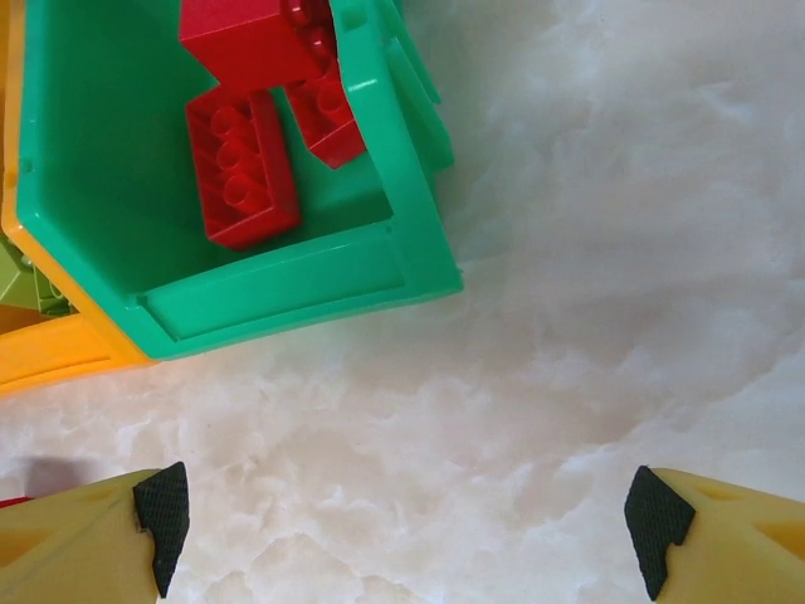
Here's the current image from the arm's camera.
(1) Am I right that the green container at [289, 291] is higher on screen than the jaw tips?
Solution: Yes.
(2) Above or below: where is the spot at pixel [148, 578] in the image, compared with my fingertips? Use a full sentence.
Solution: In the image, the spot at pixel [148, 578] is below the fingertips.
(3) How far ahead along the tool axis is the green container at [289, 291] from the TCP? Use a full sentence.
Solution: Depth-wise, along the approach, the green container at [289, 291] lies in front of the fingers by 7.6cm.
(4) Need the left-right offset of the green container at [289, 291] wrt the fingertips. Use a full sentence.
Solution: The side offset from the fingertips to the green container at [289, 291] works out to 3.6cm left.
